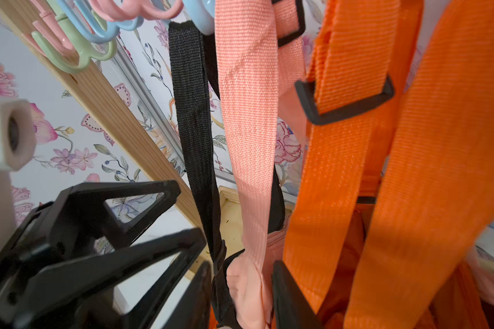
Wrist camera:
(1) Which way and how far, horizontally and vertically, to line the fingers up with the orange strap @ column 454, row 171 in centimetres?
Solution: right: 9 and up: 5
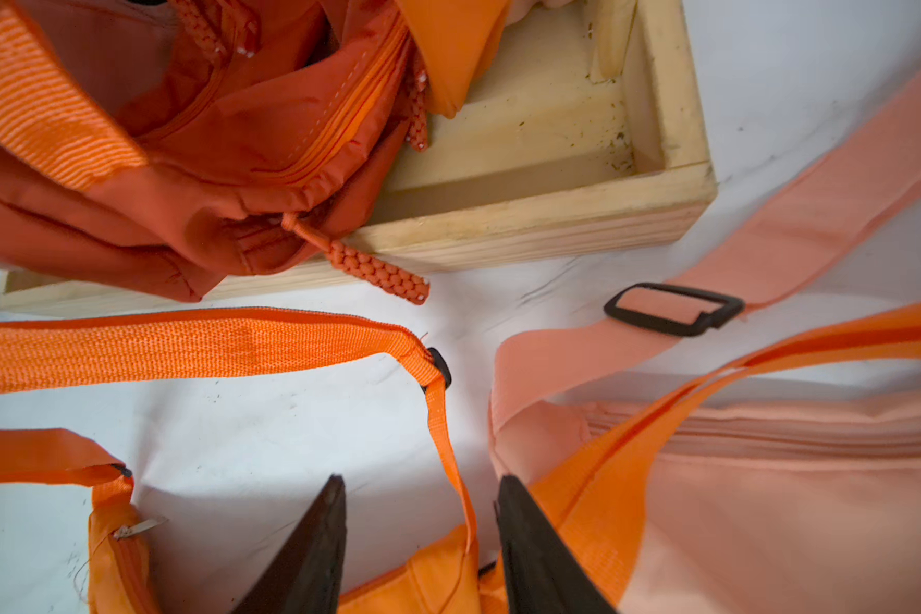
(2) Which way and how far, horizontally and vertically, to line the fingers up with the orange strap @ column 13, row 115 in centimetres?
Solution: left: 11 and up: 9
